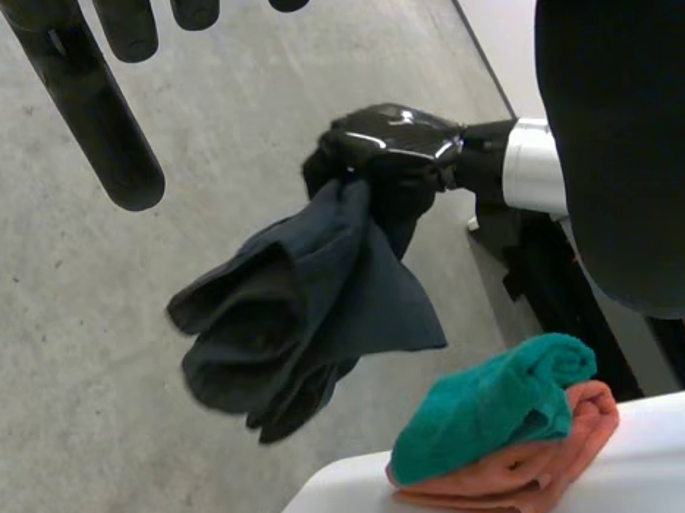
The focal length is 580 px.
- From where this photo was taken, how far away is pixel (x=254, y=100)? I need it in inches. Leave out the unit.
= 44.6
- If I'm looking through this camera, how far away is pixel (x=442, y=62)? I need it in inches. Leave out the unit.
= 84.2
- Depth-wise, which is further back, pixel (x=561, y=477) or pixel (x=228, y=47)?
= pixel (x=228, y=47)
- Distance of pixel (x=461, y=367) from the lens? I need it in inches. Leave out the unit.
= 55.8
